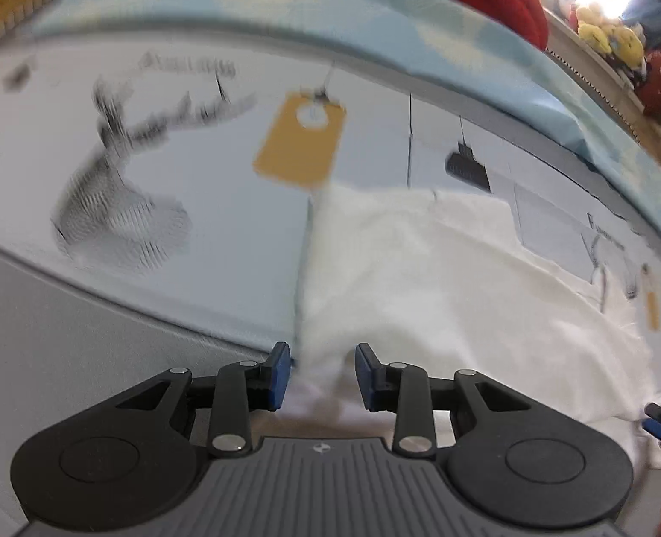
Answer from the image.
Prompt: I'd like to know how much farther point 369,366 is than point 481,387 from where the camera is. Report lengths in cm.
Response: 2.9 centimeters

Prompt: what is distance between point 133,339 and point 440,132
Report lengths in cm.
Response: 34.2 centimeters

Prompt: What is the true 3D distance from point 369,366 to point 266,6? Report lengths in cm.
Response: 46.2 centimeters

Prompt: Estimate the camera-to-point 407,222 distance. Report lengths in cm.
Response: 21.6 centimeters

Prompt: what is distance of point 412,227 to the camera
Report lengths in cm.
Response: 21.5 centimeters

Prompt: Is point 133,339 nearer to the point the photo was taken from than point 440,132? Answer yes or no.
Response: yes

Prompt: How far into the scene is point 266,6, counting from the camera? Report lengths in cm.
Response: 32.3 centimeters

